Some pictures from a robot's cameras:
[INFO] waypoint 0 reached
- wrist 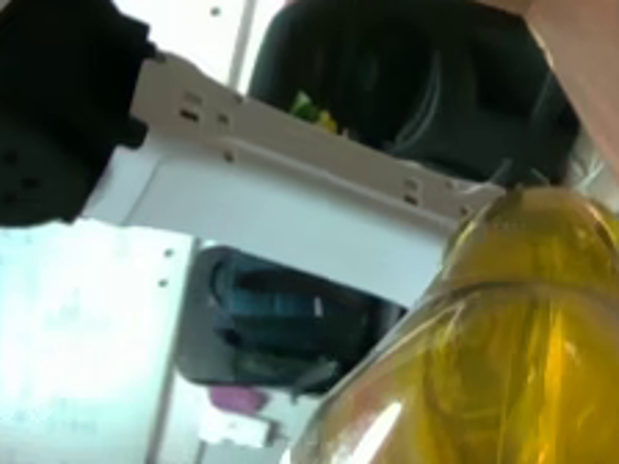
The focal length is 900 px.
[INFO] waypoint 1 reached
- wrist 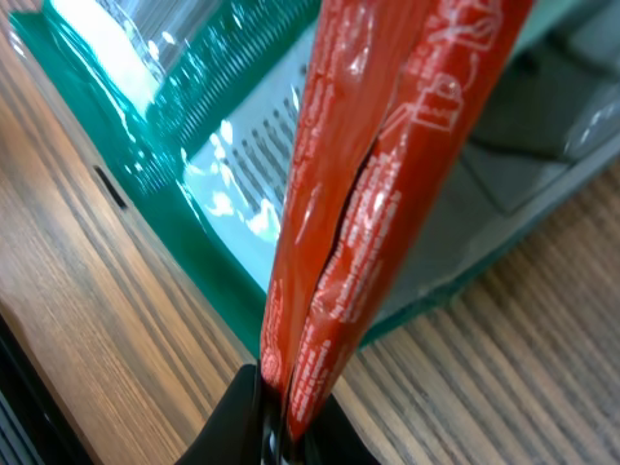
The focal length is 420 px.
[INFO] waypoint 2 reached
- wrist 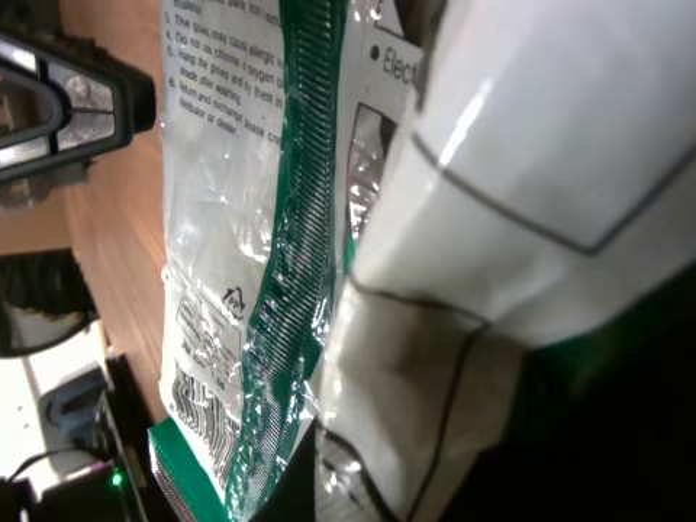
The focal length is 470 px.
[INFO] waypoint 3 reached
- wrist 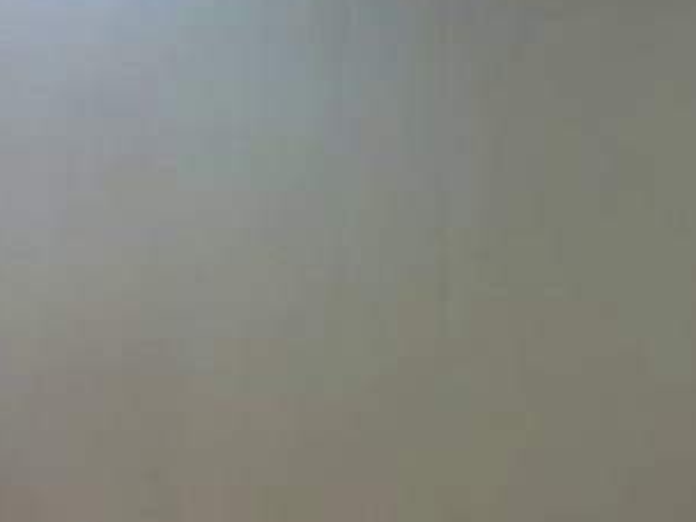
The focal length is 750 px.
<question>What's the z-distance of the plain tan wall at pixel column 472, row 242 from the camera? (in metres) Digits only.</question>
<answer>0.64</answer>
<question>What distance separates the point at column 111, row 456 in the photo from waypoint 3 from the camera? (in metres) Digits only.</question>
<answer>0.78</answer>
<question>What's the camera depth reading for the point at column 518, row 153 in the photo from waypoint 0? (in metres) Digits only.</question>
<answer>1.70</answer>
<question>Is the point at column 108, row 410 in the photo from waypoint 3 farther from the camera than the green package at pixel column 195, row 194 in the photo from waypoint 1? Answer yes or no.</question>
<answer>yes</answer>
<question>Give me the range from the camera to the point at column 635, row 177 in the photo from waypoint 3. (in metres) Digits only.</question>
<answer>0.58</answer>
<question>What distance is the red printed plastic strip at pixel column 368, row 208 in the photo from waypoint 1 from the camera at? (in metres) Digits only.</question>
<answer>0.05</answer>
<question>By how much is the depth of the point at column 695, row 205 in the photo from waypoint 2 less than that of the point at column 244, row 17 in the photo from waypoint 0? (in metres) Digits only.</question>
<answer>2.59</answer>
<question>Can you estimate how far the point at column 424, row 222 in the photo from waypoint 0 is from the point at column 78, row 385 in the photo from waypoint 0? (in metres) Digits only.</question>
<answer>3.27</answer>
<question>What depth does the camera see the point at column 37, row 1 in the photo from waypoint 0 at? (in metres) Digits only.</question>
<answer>0.35</answer>
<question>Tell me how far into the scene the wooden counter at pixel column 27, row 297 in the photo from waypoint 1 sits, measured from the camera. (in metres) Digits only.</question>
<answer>0.20</answer>
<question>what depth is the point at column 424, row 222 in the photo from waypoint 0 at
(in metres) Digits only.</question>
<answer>0.41</answer>
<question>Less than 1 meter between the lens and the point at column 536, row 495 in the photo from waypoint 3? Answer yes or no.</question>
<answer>yes</answer>
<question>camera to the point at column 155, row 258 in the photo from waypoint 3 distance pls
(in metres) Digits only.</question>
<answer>0.76</answer>
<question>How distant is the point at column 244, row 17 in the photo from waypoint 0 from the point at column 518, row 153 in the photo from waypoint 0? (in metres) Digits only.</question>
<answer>1.19</answer>
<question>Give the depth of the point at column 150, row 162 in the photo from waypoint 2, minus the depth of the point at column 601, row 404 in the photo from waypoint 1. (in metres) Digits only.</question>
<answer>0.12</answer>
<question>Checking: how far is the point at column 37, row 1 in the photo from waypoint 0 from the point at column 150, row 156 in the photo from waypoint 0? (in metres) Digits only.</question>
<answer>0.07</answer>
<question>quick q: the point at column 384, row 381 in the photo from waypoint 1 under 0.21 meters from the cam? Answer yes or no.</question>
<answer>yes</answer>
